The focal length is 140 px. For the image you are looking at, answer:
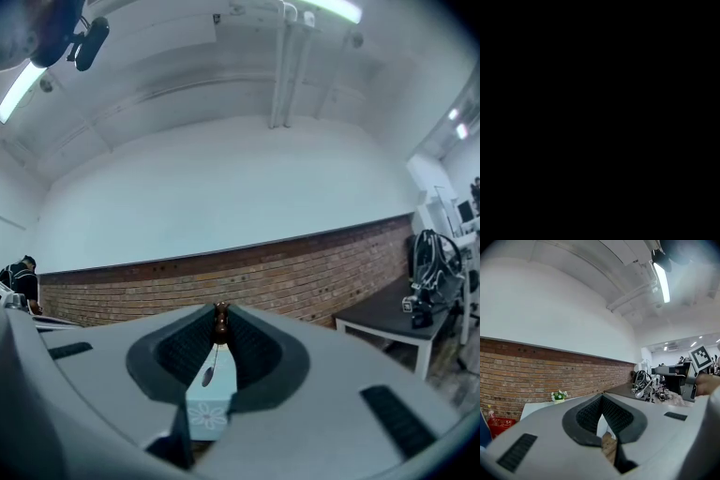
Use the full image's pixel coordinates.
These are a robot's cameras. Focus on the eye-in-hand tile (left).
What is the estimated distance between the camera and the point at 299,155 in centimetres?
127.0

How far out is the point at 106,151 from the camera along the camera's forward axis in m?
1.225

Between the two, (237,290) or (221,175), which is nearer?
(237,290)

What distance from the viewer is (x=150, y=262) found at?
1.039 metres

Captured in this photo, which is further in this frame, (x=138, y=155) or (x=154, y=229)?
(x=138, y=155)

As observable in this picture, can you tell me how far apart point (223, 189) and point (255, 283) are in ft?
2.598

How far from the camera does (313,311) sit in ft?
3.291

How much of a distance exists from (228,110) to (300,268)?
189.6cm

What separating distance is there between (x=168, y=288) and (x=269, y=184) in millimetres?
1183

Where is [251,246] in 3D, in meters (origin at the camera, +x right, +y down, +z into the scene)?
(0.094, 0.056, 1.127)

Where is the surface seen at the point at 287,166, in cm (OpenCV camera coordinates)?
(45.3, -67.8, 121.4)

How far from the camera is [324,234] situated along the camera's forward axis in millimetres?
1187

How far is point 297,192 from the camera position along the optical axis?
3.720ft

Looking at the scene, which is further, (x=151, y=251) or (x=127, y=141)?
(x=127, y=141)

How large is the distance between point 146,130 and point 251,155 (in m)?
1.370

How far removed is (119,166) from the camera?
3.816ft

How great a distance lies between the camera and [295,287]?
41.49 inches

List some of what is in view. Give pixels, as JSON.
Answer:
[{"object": "spoon", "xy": [208, 377]}]
